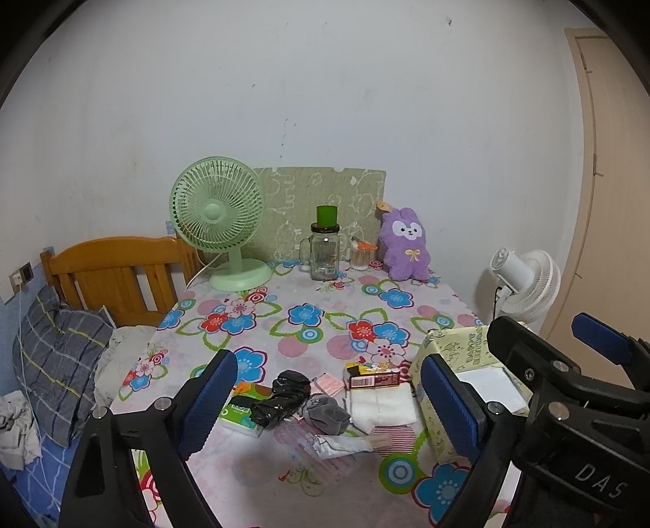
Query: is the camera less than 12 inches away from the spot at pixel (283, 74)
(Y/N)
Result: N
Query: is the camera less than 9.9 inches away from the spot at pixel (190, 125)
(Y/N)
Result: N
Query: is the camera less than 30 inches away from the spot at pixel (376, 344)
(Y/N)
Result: Y
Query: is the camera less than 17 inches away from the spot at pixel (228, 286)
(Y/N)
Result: N
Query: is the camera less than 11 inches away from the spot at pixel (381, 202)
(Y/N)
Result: N
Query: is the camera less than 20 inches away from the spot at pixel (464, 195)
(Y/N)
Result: N
